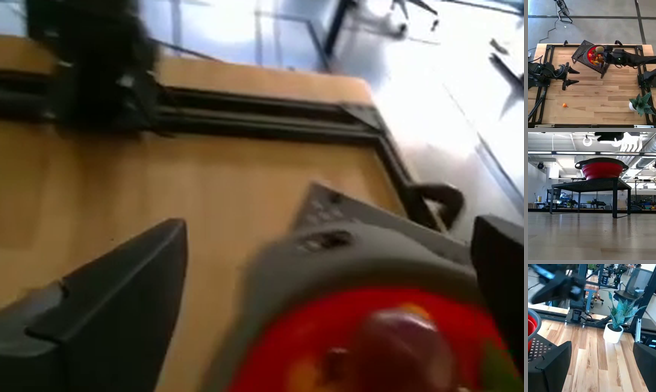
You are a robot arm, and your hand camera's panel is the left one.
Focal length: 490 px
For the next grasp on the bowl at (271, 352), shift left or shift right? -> left
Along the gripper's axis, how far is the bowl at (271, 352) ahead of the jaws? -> roughly 66 mm
